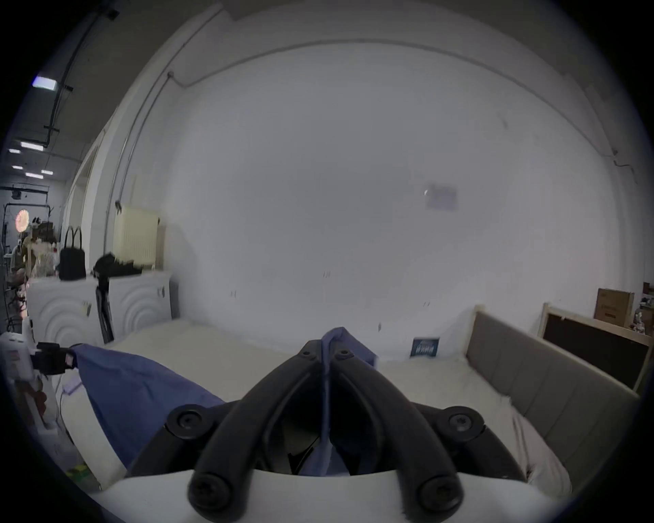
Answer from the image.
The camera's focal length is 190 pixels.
Report the depth value at the surface at (186,300). No need to be exact. Reply in plain English.
142 centimetres from the camera.

How far back from the lens is the surface at (346,300)? No need to be exact. Reply in plain English.
111 centimetres.

Tell which is farther away: the surface at (398,156) or the surface at (161,217). Reply in plain English.
My answer is the surface at (161,217).

When you look at this picture and think about how far things are from the camera, which would you say is nearer, the surface at (186,207) or the surface at (304,327)? Reply in plain English.
The nearer one is the surface at (304,327).

Distance of the surface at (401,179) from camera < 200 centimetres? Return a boolean.
True

how far away is the surface at (304,327) from the surface at (401,179)
No need to be exact. Reply in plain English.
I'd say 108 centimetres.

